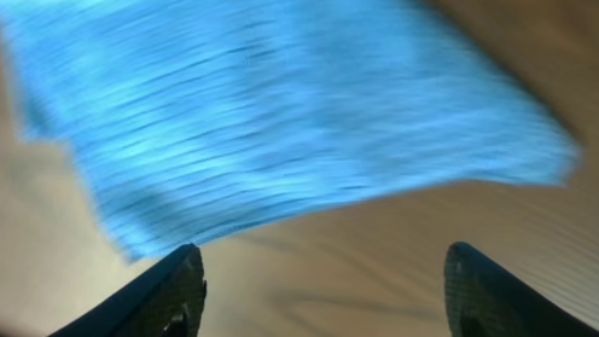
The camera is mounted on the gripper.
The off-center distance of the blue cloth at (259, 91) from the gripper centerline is 3.3 cm to the left.
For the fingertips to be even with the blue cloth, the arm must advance 12.6 cm.
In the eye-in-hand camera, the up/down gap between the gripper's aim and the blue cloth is 0.3 cm up.
